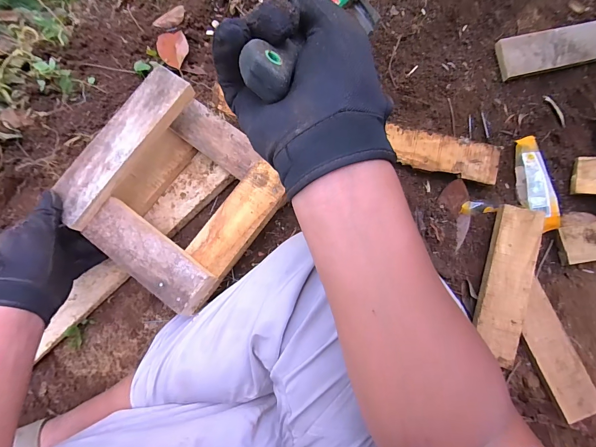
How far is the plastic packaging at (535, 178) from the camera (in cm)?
51.9
